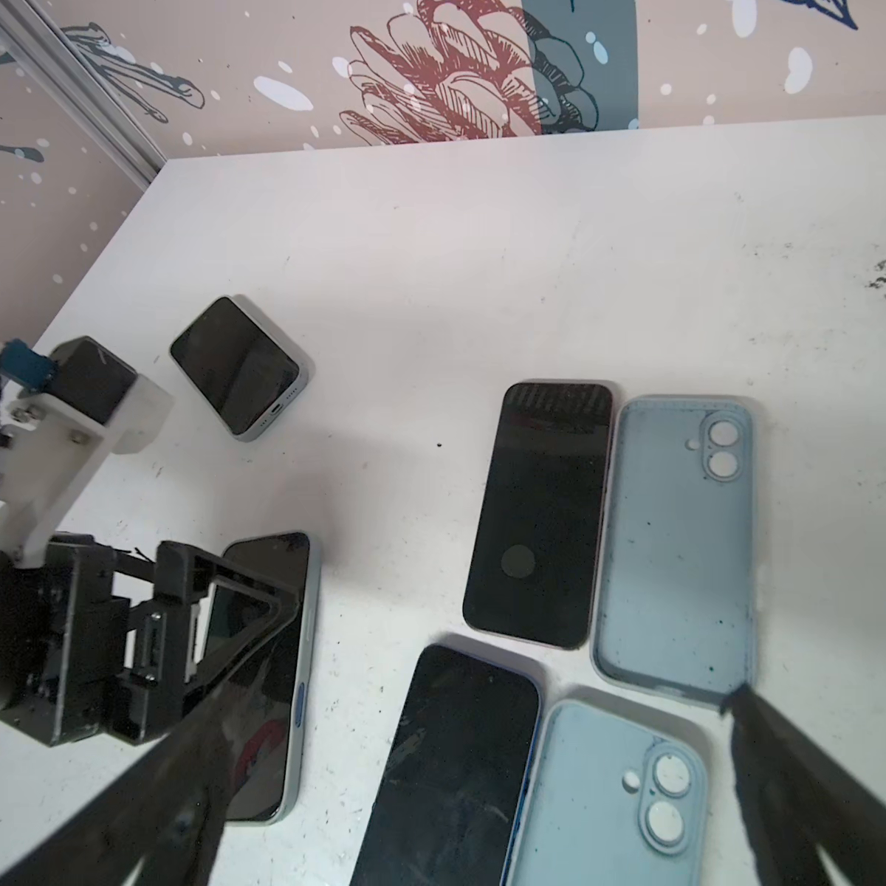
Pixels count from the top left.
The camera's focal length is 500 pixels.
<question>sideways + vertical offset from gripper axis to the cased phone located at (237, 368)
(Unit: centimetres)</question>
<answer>20.9 centimetres left and 5.1 centimetres down</answer>
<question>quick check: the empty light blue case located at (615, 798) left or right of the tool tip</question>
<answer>Right</answer>
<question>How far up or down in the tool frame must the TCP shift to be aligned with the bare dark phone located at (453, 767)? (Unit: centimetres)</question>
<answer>15.8 centimetres down</answer>
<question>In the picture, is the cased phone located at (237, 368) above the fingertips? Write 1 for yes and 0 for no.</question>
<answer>1</answer>
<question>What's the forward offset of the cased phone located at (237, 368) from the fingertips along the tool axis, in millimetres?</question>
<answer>Approx. 333 millimetres</answer>
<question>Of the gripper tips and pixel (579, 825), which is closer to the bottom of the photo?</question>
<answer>Pixel (579, 825)</answer>
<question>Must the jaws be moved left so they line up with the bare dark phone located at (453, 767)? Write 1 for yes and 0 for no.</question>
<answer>1</answer>
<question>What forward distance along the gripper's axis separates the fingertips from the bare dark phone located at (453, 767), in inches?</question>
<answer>Approx. 3.5 inches</answer>
